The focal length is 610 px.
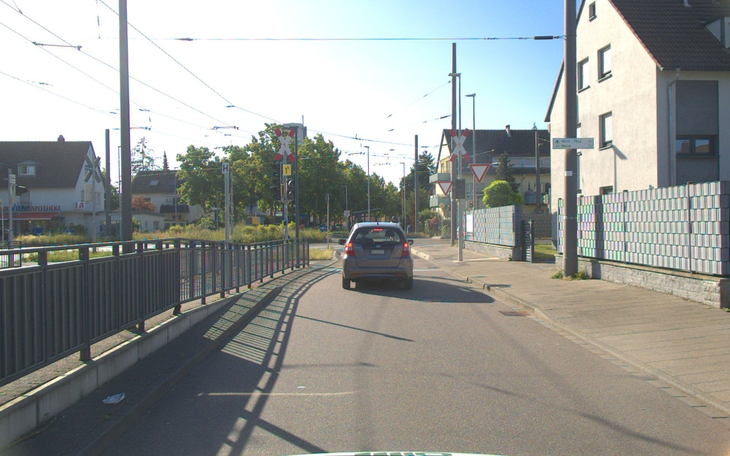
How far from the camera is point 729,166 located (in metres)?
22.4

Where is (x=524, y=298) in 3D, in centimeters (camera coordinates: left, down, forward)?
(-299, 137, 1197)

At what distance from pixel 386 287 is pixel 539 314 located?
4913 millimetres

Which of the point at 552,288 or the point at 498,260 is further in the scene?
the point at 498,260

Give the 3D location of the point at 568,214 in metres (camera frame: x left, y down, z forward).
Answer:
(-4.77, -0.23, 14.84)

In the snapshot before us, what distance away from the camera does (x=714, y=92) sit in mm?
22391

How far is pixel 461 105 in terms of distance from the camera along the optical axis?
3151cm

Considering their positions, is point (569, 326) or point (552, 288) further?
point (552, 288)

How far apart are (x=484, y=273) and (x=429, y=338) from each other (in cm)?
985

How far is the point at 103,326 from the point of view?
5641mm

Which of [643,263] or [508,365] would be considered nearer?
[508,365]

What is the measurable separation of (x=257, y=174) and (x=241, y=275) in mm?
61870

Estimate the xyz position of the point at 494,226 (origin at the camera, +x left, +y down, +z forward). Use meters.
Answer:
(-5.03, 0.10, 25.09)

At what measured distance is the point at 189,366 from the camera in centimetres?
625

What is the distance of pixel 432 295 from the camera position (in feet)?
42.9

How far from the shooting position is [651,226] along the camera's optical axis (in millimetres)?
12000

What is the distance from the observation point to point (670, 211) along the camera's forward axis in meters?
11.2

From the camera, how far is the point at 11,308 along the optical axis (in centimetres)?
415

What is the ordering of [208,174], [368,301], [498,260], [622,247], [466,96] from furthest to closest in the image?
[208,174] → [466,96] → [498,260] → [622,247] → [368,301]

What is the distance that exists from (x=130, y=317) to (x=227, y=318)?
2923 millimetres

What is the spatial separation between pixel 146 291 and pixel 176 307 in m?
1.12

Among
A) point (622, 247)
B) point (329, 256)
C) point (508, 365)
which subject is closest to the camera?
point (508, 365)

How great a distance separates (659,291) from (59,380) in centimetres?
1029
